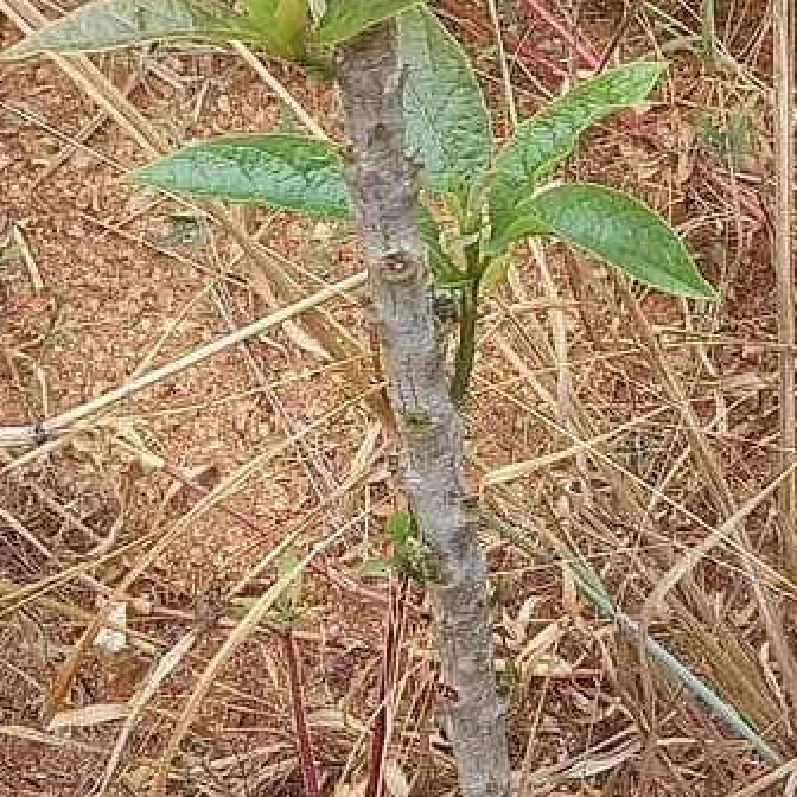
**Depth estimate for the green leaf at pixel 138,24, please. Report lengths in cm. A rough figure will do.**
54

